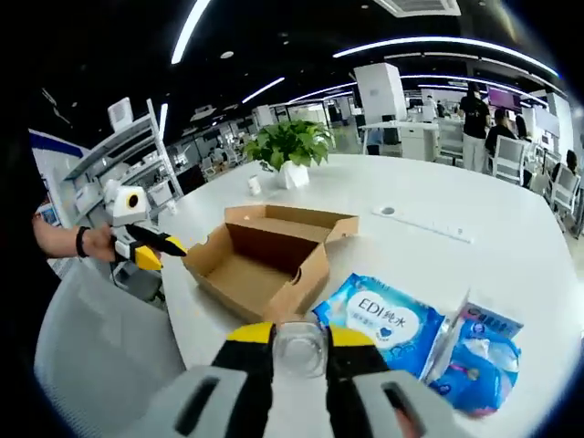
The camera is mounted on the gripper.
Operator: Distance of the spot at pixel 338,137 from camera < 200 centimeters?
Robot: no
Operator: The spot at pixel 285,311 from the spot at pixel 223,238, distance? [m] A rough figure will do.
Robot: The distance is about 0.29 meters.
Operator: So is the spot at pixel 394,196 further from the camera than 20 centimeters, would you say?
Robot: yes
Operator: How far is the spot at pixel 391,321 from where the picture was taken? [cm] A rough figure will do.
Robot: About 22 centimeters.
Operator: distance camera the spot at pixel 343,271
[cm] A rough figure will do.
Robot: I'd estimate 36 centimeters.
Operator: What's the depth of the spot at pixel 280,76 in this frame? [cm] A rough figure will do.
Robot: The camera is 390 centimeters from the spot at pixel 280,76.
